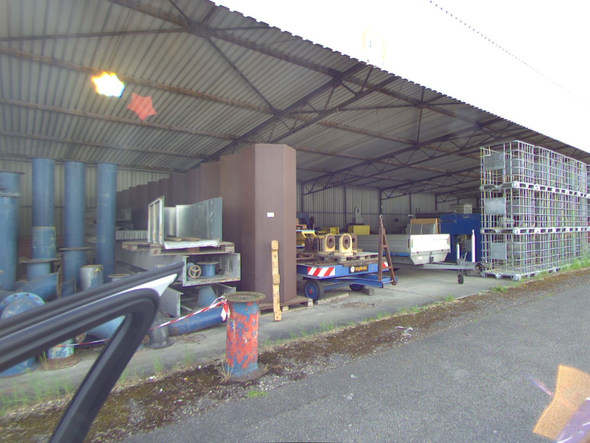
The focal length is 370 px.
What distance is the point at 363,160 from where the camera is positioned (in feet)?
62.0

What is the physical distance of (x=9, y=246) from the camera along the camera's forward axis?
205 inches

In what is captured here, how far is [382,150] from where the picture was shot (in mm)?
17639

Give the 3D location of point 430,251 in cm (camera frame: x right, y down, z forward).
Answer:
(349, 74, 936)

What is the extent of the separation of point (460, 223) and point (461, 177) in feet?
54.7

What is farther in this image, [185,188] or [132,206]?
[132,206]

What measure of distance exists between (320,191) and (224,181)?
1745 centimetres

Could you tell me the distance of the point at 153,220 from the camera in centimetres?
711

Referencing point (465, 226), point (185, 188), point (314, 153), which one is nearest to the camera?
point (185, 188)

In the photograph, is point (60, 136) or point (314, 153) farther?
point (314, 153)

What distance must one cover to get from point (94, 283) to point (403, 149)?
47.2 feet

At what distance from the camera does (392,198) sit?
28475mm

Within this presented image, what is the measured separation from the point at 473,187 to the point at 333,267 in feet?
96.2

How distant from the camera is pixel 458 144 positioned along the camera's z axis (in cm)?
1736

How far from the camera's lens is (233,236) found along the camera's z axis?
6.79 metres

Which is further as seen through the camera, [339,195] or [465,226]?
[339,195]

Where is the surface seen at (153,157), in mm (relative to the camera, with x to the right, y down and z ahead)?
(-6193, -2703, 16174)

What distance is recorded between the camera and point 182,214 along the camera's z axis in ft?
22.5

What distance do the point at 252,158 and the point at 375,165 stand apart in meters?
15.9

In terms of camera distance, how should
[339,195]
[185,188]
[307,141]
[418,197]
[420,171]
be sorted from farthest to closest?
[418,197]
[339,195]
[420,171]
[307,141]
[185,188]

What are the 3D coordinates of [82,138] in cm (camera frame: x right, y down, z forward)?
(-766, -289, 1338)

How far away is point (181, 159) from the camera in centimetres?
1685

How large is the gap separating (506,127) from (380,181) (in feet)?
41.5
